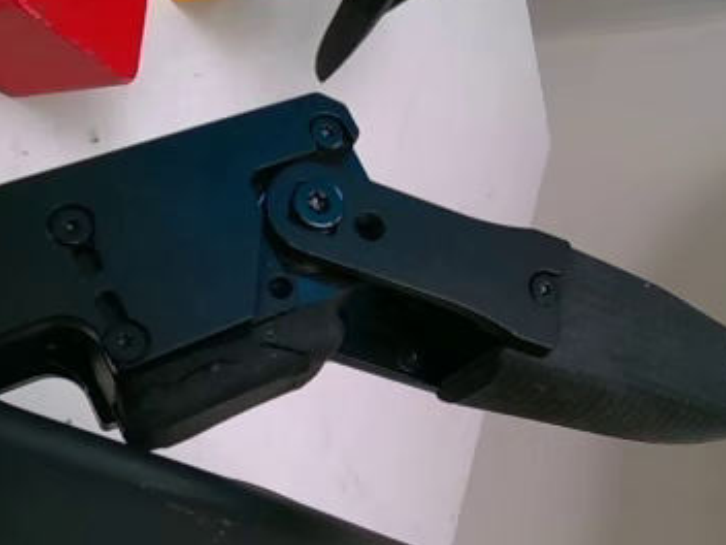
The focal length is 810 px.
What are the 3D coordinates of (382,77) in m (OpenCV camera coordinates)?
(0.013, -0.131, 0.564)

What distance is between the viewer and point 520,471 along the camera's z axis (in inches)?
29.59

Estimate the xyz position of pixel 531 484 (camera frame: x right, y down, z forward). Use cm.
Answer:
(15.7, 19.7, 74.0)

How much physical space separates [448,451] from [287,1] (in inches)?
16.26

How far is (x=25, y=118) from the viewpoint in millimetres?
279

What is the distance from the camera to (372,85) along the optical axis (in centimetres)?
54.9

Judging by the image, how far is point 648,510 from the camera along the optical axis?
688 mm

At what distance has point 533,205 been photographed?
101.0cm

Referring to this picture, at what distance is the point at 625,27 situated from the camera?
123.0 cm

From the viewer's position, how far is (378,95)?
0.557 metres

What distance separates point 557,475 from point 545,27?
0.809m

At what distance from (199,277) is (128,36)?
0.191m

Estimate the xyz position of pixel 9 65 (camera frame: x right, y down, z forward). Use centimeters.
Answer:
(-10.4, -6.0, 24.5)

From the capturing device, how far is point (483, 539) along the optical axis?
71.3cm

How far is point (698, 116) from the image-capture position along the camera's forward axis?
3.380ft

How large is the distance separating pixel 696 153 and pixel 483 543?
0.556 metres

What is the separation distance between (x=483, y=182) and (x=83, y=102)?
0.541 m

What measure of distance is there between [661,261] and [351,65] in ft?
1.672
